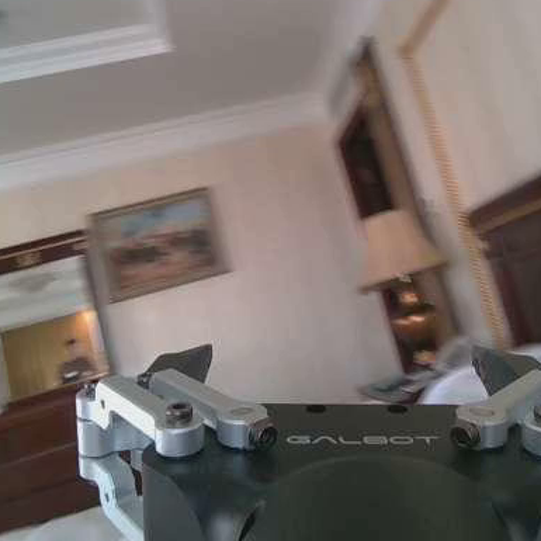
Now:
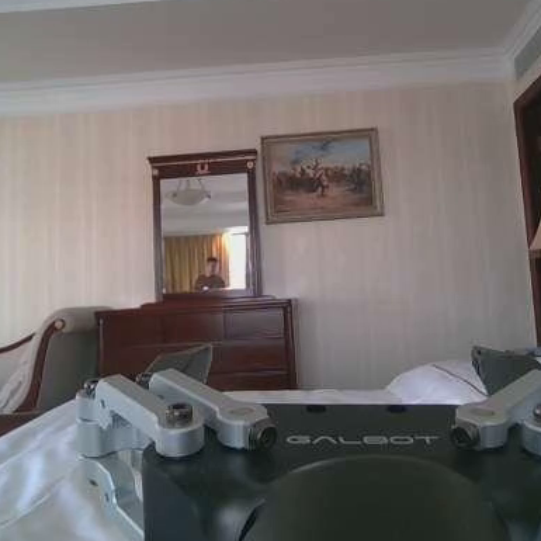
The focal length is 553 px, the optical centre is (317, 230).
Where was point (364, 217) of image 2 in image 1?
[209, 277]
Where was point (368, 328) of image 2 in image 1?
[236, 387]
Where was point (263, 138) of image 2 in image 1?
[93, 215]
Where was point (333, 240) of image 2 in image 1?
[184, 307]
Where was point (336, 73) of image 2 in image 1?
[158, 138]
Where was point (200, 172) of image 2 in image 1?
[27, 263]
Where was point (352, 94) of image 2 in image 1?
[177, 157]
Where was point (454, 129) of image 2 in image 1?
[284, 175]
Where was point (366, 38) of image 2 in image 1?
[178, 101]
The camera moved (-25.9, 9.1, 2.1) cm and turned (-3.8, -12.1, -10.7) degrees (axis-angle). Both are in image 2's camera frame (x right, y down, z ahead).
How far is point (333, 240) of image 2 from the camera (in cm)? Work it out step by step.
Match in image 1: (184, 307)
Lens distortion: small
Corrected for the turn = (184, 307) rotated by (3.8, 12.1, 10.7) degrees = (295, 254)
Parallax in x = 295 − 333 = -38 px
Pixels from centre = 295 − 317 = -22 px
Depth = (focal length × move right − pixels from centre × move ahead) / parallax = (553 × (-25.9) − (-22) × 2.1) / (-38) = (-14322.7 − (-46.2)) / (-38) = -14276.5 / (-38) = 375.7 cm
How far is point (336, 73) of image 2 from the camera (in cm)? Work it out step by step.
Match in image 1: (158, 138)
Lens distortion: small
Corrected for the turn = (158, 138) rotated by (3.8, 12.1, 10.7) degrees = (299, 87)
Parallax in x = 299 − 336 = -37 px
Pixels from centre = 299 − 317 = -18 px
Depth = (focal length × move right − pixels from centre × move ahead) / parallax = (553 × (-25.9) − (-18) × 2.1) / (-37) = (-14322.7 − (-37.8)) / (-37) = -14284.9 / (-37) = 386.1 cm
